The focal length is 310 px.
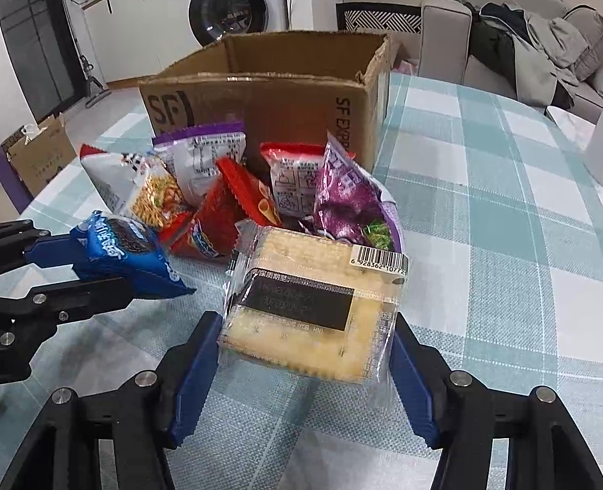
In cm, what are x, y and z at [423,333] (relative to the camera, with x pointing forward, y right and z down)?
(18.8, 8.0, 5.8)

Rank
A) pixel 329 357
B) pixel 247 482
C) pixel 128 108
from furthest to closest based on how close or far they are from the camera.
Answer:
pixel 128 108 → pixel 247 482 → pixel 329 357

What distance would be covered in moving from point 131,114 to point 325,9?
1441 millimetres

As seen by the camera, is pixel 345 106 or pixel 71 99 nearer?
pixel 345 106

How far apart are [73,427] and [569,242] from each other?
367 mm

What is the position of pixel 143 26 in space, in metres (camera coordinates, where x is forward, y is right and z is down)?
(1.663, -1.191, -1.639)

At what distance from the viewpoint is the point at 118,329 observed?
0.20 meters

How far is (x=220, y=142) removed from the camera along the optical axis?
22.2 centimetres

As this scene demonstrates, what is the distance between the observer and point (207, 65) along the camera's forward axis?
1.050 ft

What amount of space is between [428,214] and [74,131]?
8.510 ft

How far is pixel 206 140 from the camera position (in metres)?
0.22

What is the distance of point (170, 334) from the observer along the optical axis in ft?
0.66

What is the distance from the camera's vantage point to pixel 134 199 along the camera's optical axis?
0.21m

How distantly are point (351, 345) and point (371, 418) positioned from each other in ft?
0.28

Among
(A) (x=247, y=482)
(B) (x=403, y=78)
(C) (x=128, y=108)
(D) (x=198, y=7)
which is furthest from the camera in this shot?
(C) (x=128, y=108)

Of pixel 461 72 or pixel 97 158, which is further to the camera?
pixel 461 72

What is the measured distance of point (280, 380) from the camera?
0.577 feet

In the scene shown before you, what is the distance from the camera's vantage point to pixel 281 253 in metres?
0.12

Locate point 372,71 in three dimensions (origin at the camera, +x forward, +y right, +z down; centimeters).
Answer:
(19.9, 5.2, -12.8)

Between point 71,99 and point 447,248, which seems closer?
point 447,248

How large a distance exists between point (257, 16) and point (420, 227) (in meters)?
1.61

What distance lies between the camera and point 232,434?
0.507 ft
